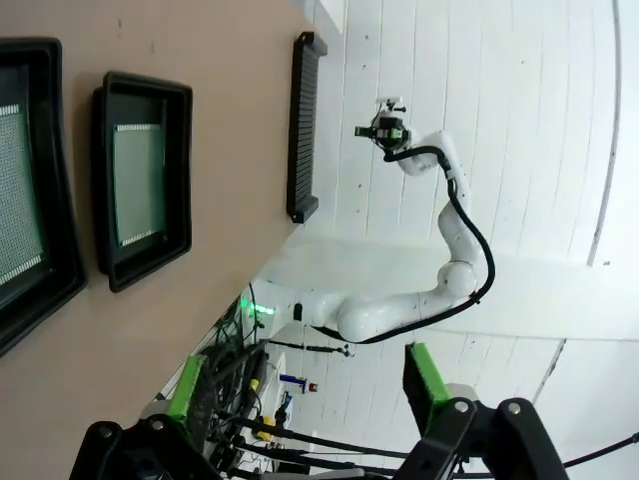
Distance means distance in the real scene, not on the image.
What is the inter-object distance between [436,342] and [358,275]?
2.346ft

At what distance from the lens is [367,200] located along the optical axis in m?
2.083

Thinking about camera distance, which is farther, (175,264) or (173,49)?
(175,264)

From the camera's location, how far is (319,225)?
2.199 metres

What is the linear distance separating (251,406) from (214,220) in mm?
806

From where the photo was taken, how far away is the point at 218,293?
1.837 feet

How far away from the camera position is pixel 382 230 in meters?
2.126

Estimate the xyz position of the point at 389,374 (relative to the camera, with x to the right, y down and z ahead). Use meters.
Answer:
(0.521, 0.942, 2.481)

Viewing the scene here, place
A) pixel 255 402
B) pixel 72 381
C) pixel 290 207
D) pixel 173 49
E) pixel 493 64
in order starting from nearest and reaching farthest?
1. pixel 72 381
2. pixel 173 49
3. pixel 290 207
4. pixel 255 402
5. pixel 493 64

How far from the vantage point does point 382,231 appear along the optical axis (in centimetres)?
212.9

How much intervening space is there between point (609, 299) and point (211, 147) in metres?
2.574

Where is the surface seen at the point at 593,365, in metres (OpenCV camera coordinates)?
(2.145, 0.940, 2.120)

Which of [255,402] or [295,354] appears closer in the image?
[255,402]

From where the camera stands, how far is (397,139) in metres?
0.939

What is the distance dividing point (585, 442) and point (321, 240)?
10.639 ft

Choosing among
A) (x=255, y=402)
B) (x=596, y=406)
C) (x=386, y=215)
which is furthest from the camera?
(x=596, y=406)

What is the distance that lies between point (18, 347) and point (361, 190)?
1.975 m

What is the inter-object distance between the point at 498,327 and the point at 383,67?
5.680 ft

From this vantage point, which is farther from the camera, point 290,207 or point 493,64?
point 493,64

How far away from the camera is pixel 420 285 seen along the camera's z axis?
2.118 meters

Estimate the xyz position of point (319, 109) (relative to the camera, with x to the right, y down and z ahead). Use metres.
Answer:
(0.004, -0.765, 1.955)

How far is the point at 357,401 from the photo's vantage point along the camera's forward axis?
264.6 cm

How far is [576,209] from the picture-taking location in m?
1.798
